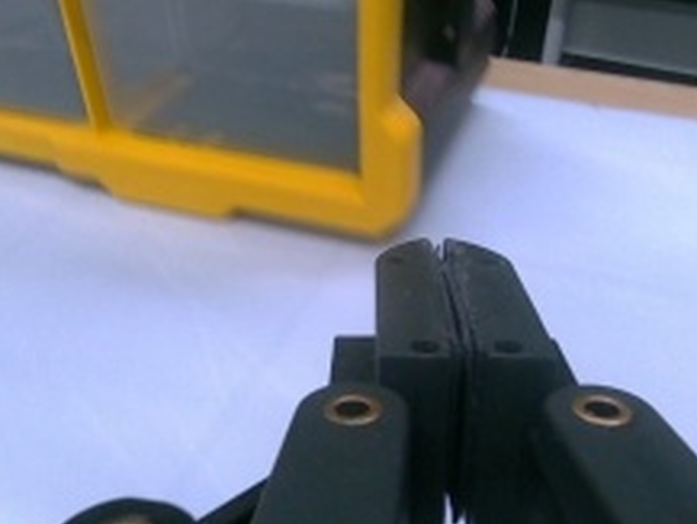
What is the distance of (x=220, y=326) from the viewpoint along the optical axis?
23.7 cm

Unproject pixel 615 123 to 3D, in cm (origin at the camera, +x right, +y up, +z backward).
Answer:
(13.4, 6.9, -34.6)

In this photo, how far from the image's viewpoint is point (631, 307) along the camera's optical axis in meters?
0.237

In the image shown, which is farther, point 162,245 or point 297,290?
point 162,245

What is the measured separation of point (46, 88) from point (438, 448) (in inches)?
10.51

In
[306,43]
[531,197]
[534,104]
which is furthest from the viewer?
[534,104]

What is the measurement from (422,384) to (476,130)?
10.99 inches

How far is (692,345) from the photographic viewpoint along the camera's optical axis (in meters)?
0.221

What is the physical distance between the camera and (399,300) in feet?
0.314

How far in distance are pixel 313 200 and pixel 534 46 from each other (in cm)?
151.6

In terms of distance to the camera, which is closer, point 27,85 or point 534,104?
point 27,85

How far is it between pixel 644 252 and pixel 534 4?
1464mm

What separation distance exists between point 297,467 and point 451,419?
26 millimetres

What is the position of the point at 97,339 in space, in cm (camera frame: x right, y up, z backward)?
(-8.2, -2.6, -23.4)

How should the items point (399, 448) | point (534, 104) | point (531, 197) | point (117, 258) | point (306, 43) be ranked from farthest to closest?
point (534, 104) → point (531, 197) → point (117, 258) → point (306, 43) → point (399, 448)

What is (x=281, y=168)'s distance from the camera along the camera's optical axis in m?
0.267

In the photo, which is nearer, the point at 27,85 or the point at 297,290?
the point at 297,290

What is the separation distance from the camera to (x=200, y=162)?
0.899ft

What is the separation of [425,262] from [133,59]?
0.195m

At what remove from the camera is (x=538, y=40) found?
1.613 m

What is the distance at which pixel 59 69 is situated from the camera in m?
0.285

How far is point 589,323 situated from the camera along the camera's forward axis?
0.761 ft

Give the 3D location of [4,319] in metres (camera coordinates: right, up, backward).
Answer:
(-0.117, -0.020, -0.243)
